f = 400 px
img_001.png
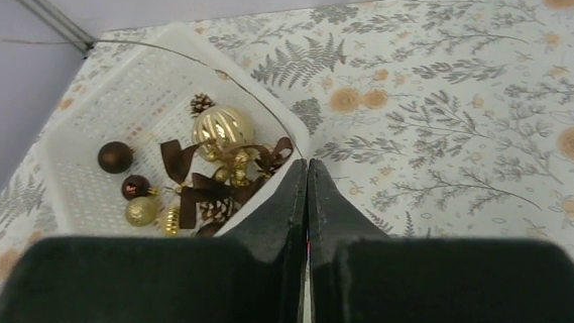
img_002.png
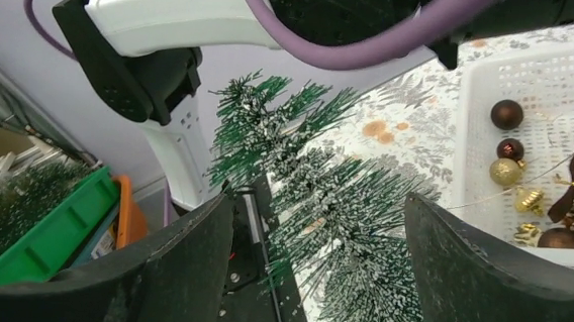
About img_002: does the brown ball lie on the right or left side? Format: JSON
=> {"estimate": "right"}
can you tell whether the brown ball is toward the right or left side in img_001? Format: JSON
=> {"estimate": "left"}
